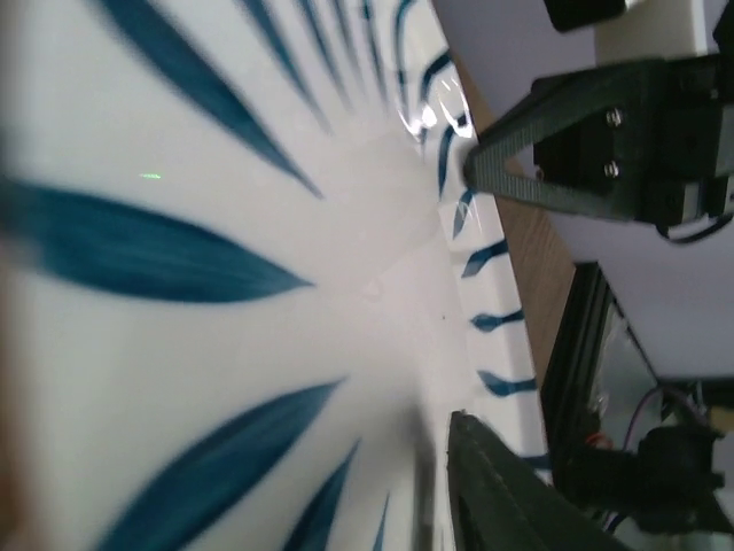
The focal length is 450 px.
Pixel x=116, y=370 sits 3 in from the camera.
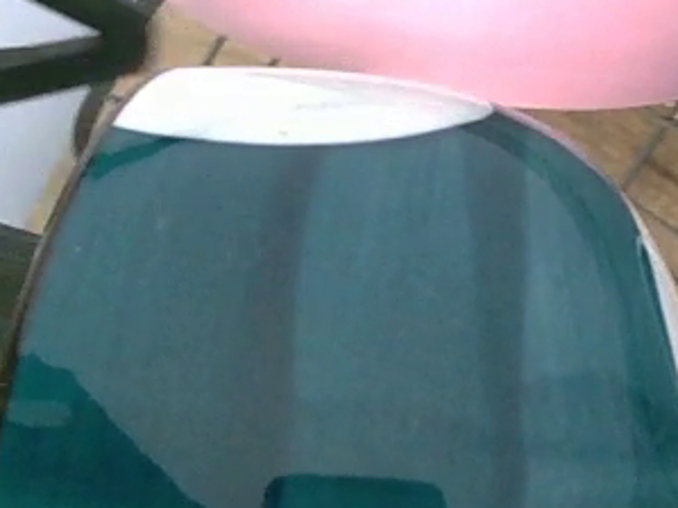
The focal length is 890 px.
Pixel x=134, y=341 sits 3 in from the camera.
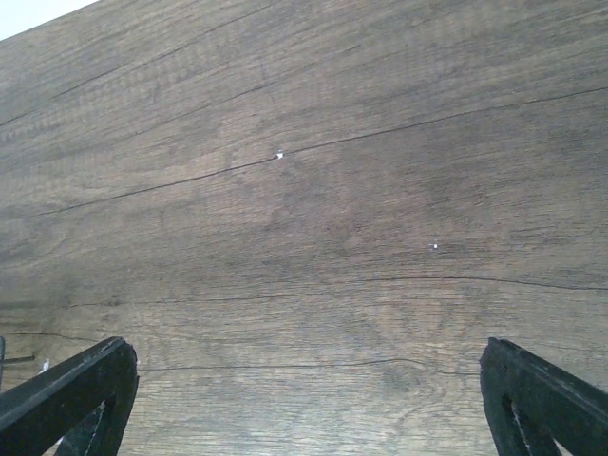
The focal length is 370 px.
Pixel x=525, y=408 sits 3 in from the camera.
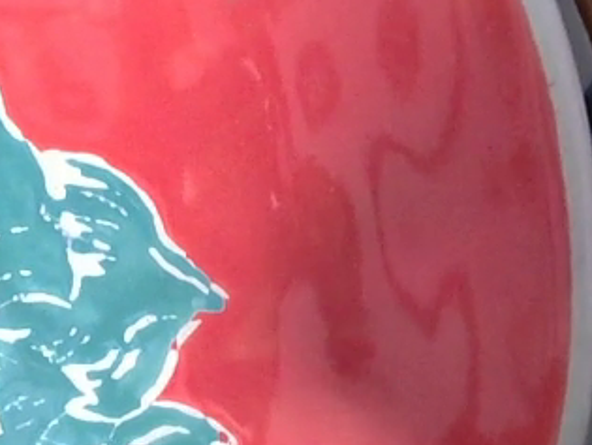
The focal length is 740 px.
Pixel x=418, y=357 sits 4 in from the camera.
